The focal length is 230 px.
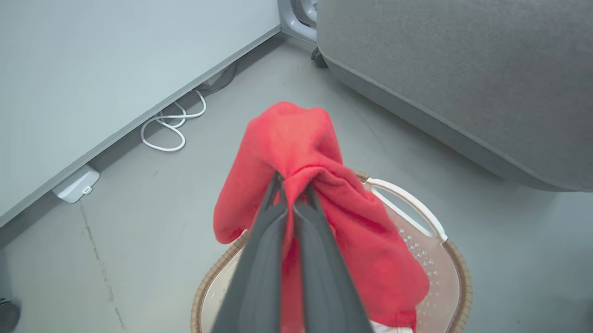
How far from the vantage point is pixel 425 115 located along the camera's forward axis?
416mm

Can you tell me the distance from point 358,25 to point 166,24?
0.396m

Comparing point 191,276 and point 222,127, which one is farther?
point 222,127

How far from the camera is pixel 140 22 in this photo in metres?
0.432

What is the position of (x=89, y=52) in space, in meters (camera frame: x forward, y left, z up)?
(0.402, 0.385, 0.201)

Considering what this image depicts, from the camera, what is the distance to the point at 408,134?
0.524 meters

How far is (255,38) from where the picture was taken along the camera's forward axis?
0.645m

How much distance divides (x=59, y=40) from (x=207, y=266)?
0.477 meters

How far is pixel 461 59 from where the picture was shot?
30.6cm

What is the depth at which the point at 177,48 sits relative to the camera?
0.511 meters

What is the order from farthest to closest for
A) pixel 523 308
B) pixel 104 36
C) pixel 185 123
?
pixel 185 123, pixel 104 36, pixel 523 308

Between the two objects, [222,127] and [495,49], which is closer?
[495,49]

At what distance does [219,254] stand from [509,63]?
1.755ft

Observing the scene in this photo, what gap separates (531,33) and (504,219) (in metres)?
0.326

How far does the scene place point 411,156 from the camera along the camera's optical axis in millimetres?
495

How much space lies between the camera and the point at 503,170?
0.370 m

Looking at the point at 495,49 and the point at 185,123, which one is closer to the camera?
the point at 495,49

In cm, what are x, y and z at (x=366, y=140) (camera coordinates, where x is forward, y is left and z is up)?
(53.0, -16.6, 4.6)

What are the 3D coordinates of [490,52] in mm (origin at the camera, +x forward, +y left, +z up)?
(275, -246, 136)

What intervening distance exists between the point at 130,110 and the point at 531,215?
85.8 centimetres

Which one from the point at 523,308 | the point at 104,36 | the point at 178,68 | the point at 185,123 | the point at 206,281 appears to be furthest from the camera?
the point at 185,123

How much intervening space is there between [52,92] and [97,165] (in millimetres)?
242

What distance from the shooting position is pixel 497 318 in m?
0.332
